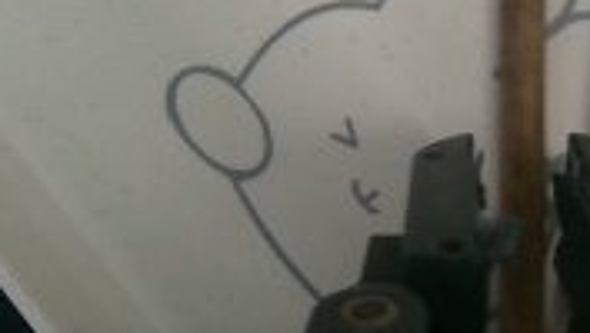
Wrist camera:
the surface at (451, 171)/the surface at (118, 14) farther from lens: the surface at (118, 14)
depth at the surface at (1, 164): 14.7 centimeters
the surface at (238, 11) camera distance: 13.4 centimeters
distance from camera to the surface at (358, 48): 12.8 centimeters
